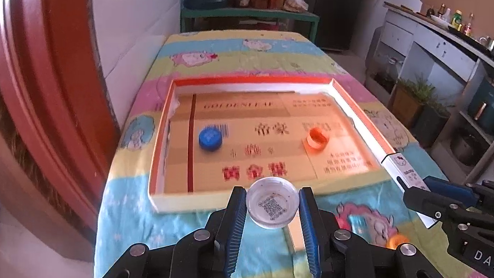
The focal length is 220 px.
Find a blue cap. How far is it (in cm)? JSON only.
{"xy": [210, 137], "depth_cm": 26.1}
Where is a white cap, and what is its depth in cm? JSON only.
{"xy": [273, 201], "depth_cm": 11.6}
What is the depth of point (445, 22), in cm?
83.8
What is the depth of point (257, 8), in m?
1.133
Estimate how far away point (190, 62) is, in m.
0.469
